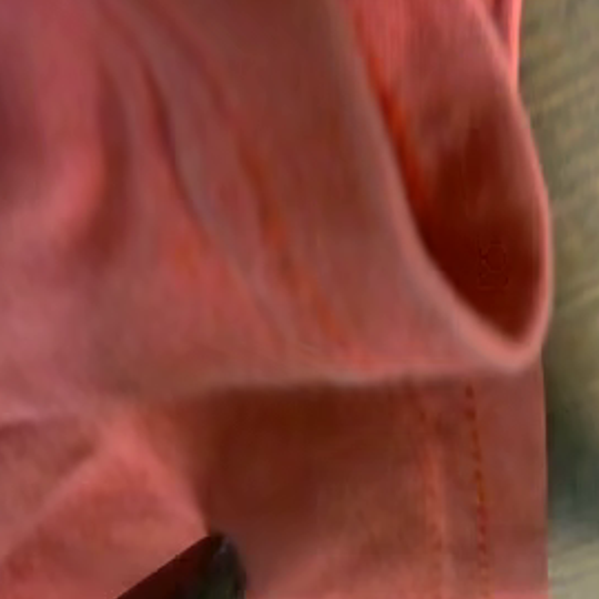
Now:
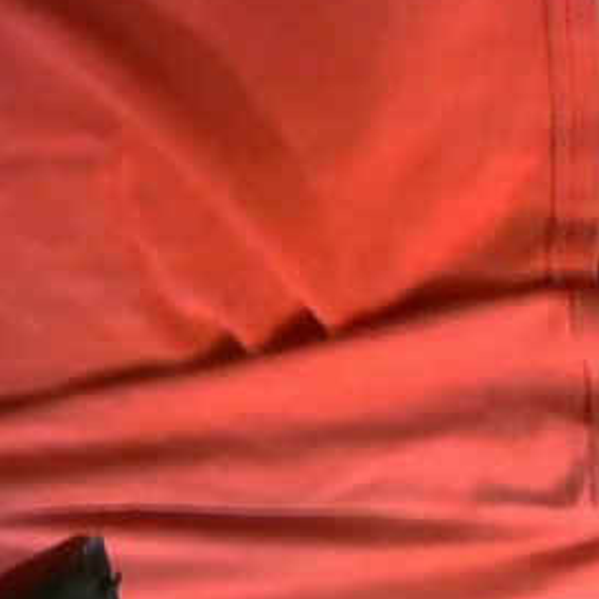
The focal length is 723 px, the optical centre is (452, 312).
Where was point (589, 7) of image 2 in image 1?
out of view
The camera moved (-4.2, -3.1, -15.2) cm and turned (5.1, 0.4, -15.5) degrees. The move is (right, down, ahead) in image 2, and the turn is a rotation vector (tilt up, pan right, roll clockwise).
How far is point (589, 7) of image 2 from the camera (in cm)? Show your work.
Same point in image 1: out of view, so can't triangulate
Depth by eye ≈ 18.9 cm
